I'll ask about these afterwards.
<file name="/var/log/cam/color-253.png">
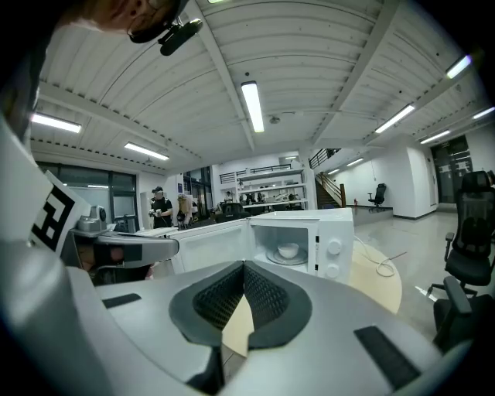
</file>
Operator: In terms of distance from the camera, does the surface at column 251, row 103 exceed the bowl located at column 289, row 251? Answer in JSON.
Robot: {"estimate": true}
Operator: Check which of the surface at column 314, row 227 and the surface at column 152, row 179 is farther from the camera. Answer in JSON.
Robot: {"estimate": "surface at column 152, row 179"}
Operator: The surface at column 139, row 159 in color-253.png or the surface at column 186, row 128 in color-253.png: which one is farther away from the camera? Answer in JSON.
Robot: {"estimate": "surface at column 139, row 159 in color-253.png"}
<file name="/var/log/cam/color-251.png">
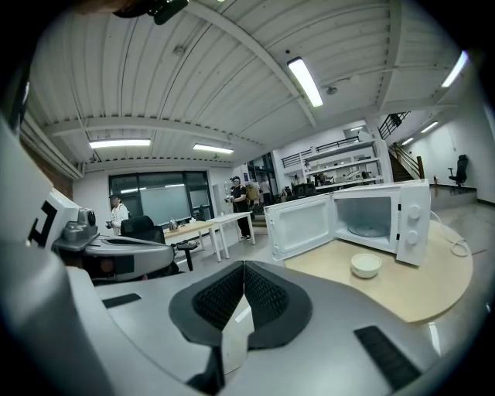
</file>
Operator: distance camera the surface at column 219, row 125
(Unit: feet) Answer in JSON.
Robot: {"estimate_ft": 7.9}
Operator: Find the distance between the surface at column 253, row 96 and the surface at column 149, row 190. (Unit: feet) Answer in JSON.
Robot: {"estimate_ft": 12.2}
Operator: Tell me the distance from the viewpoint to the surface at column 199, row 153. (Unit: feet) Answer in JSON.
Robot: {"estimate_ft": 11.7}
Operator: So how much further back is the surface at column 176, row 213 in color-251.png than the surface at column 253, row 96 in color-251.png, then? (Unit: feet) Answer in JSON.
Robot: {"estimate_ft": 6.3}
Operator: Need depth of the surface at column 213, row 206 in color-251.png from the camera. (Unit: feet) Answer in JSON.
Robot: {"estimate_ft": 14.7}
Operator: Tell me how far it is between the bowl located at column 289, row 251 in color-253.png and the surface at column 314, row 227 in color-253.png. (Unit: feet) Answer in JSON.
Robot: {"estimate_ft": 0.7}
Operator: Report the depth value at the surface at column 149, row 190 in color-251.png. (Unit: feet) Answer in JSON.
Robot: {"estimate_ft": 10.0}
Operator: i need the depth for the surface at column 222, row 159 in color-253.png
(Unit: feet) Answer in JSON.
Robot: {"estimate_ft": 12.4}
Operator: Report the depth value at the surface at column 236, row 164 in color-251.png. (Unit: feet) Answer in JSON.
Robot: {"estimate_ft": 15.8}
